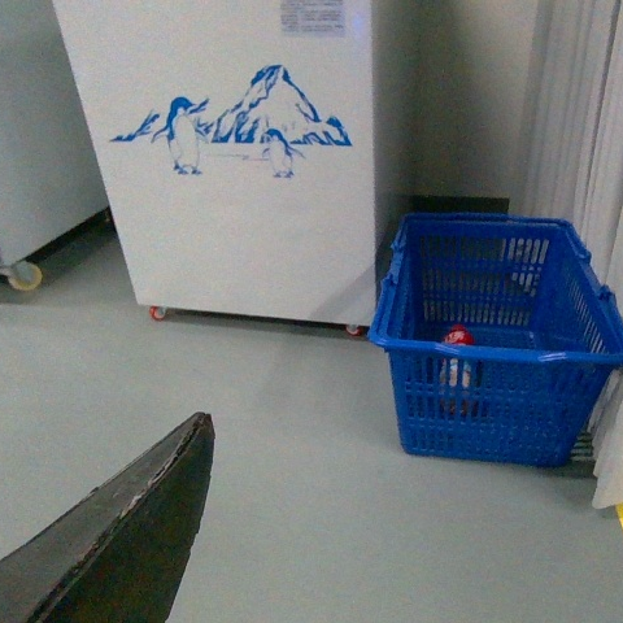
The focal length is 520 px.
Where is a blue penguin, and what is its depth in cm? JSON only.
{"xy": [183, 135], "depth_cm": 82.2}
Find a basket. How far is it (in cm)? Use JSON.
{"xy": [512, 396], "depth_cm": 69.9}
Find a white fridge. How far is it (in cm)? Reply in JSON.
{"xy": [249, 122], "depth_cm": 79.6}
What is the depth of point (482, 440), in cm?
76.0
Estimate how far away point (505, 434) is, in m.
0.743
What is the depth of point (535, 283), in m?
1.012
